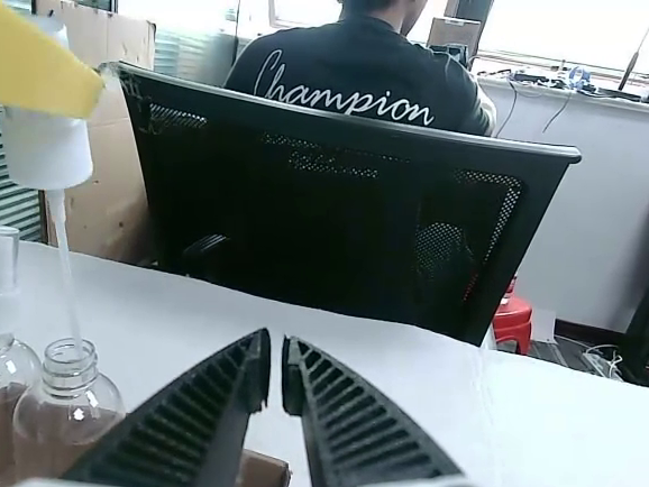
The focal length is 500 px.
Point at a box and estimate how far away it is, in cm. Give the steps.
Position in the image: (448, 30)
Endpoints: (431, 29), (477, 40)
Size in the image = sqrt((477 - 431)^2 + (40 - 29)^2) = 47 px
Physical size ≈ 17.2 cm
Distance from the camera = focal length * physical size / size in the image = 500 * 17.2 / 47 = 183.0 cm
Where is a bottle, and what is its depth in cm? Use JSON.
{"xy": [73, 406], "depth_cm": 18.9}
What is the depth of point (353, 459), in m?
0.090
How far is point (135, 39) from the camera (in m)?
1.272
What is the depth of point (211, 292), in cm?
48.6
